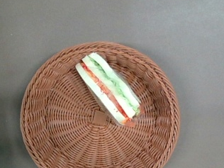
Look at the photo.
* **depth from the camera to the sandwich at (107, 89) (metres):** 0.44
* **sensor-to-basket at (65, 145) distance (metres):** 0.55
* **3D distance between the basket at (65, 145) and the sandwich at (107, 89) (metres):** 0.18
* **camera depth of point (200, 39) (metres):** 0.54
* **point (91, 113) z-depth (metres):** 0.53
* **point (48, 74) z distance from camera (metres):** 0.50
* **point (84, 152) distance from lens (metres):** 0.55
